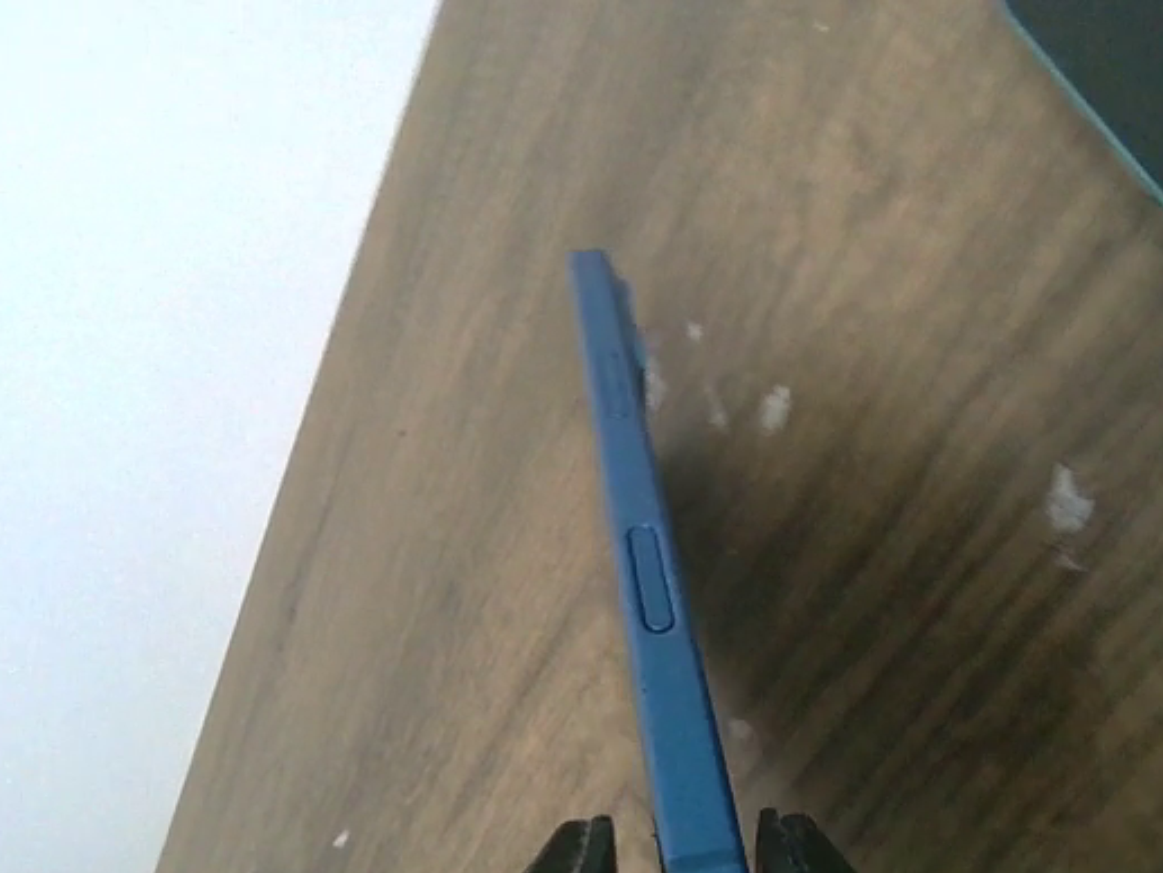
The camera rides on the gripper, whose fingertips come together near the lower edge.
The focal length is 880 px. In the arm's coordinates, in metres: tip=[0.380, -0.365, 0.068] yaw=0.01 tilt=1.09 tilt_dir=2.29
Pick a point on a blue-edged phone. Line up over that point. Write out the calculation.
Blue-edged phone: pixel (700, 844)
Where the gripper would land: (981, 851)
Error right in the image ≈ 0.015 m, after correcting for the viewing angle (in raw pixels, the point is left of the landing spot)
Error up in the image ≈ 0.003 m
Image right, in the arm's axes = (cos(yaw), sin(yaw)) = (cos(0.01), sin(0.01)) = (1.000, 0.010)
Image up, in the arm's axes = (-sin(yaw), cos(yaw)) = (-0.010, 1.000)
Move = error right × image right + error up × image up = 0.015 × (1.000, 0.010) + 0.003 × (-0.010, 1.000) = (0.015, 0.003) m
New position = tip + move = (0.380, -0.365) + (0.015, 0.003) = (0.395, -0.362) m
Distance to move = √(0.015² + 0.003²) = 0.015 m
Lined up before moving (within 0.02 m)? 0.015 < 0.02, so yes
